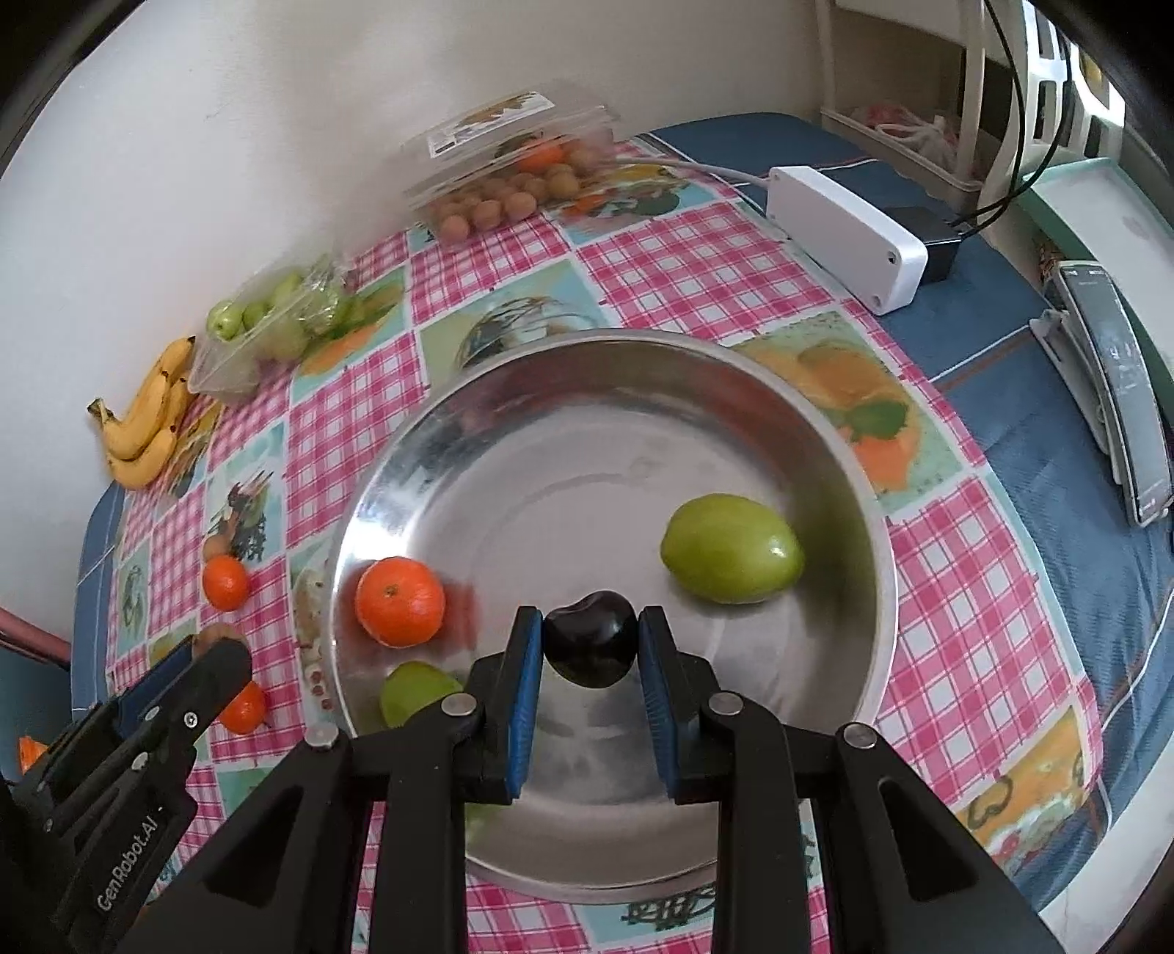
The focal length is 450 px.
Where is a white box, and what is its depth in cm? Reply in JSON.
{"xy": [844, 235], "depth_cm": 19.2}
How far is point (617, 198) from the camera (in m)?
0.297
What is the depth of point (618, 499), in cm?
19.9
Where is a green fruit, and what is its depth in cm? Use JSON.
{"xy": [731, 549], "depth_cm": 14.5}
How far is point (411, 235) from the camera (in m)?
0.365
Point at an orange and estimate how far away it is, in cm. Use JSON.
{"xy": [400, 600], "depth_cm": 17.0}
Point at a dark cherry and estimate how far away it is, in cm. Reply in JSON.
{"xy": [589, 637], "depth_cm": 11.3}
